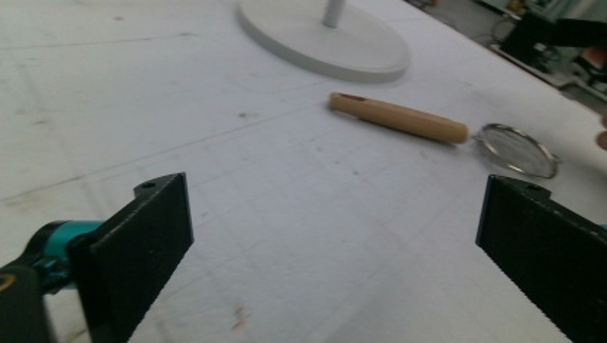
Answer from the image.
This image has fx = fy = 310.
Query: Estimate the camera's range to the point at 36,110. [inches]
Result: About 6.8 in
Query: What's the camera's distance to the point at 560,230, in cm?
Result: About 7.1 cm
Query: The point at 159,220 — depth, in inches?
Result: About 2.9 in
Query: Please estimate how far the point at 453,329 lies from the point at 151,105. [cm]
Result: About 21.8 cm
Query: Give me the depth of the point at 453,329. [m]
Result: About 0.152 m
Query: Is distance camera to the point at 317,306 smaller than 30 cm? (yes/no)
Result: Yes
